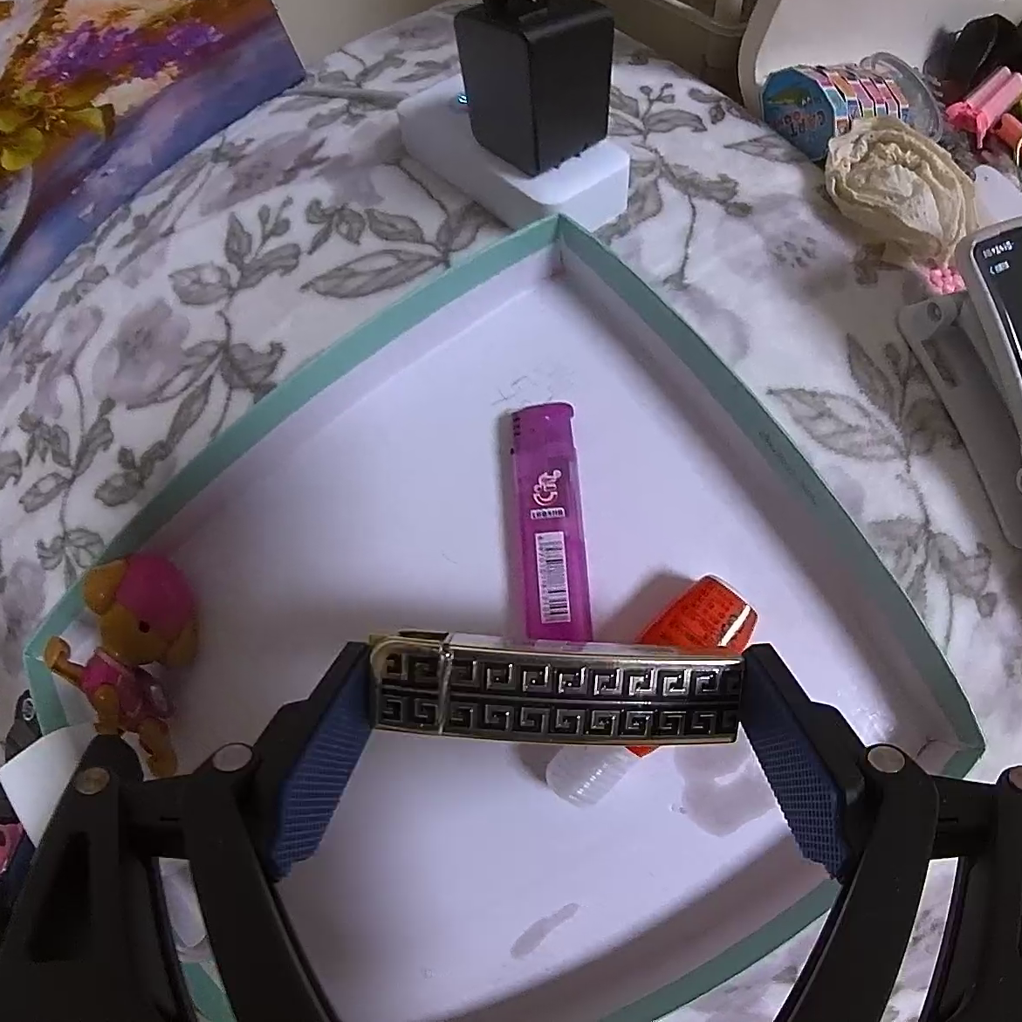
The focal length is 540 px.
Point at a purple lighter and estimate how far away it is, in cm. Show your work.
Pixel: (545, 452)
Endpoints: (519, 525), (581, 521)
Apparent span = √((581 - 519)² + (525 - 521)²) = 62 px
Physical span ≈ 1.9 cm
Depth = focal length · physical span / apparent span = 540 · 1.9 / 62 = 16.5 cm
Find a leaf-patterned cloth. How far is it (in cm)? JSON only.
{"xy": [303, 220], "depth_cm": 21.5}
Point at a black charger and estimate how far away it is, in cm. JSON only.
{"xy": [535, 46], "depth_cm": 11.7}
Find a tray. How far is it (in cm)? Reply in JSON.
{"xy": [356, 507], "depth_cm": 17.5}
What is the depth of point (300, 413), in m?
0.17
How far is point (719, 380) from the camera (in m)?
0.16
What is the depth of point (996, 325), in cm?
12.5
